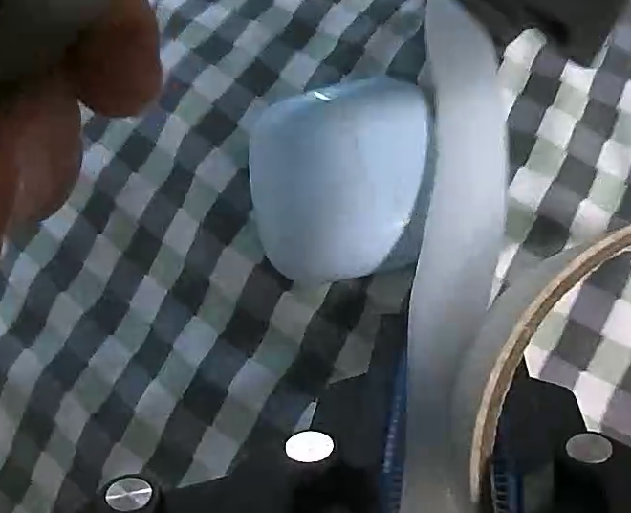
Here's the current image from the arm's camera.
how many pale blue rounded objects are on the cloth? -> there's just one.
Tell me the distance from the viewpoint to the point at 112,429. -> 154 mm
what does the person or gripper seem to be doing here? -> handling a roll of tape
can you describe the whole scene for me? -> a smooth, pale blue rounded object sits on a dark and light checked cloth, with fingers showing at the upper left. a whitish strip runs down the right side next to a roll with a brown cardboard-like rim. black gripper parts with shiny round metal fittings show along the bottom.
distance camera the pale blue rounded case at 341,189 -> 144 mm
